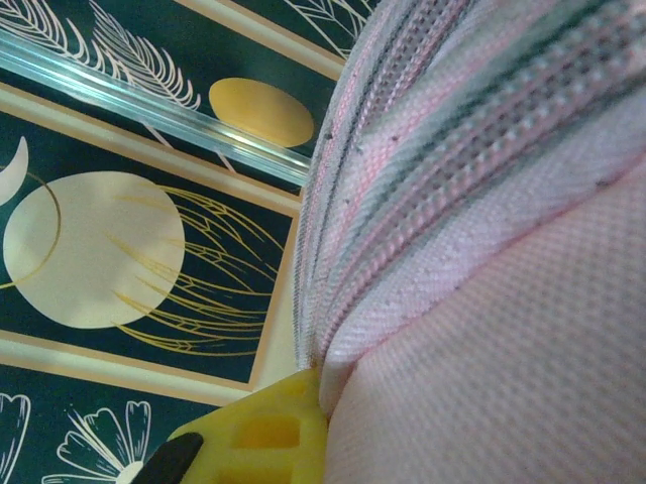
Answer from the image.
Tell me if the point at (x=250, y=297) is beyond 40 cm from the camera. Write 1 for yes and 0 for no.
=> 1
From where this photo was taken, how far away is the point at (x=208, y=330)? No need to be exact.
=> 66 cm
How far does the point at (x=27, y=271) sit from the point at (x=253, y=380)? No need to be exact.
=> 38 cm
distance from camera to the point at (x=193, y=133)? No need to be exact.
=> 70 cm
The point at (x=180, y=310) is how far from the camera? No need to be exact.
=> 65 cm
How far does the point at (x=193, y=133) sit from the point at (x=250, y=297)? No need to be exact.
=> 31 cm
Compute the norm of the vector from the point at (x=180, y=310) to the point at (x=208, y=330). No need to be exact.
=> 6 cm
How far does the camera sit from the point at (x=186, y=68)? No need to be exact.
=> 59 cm
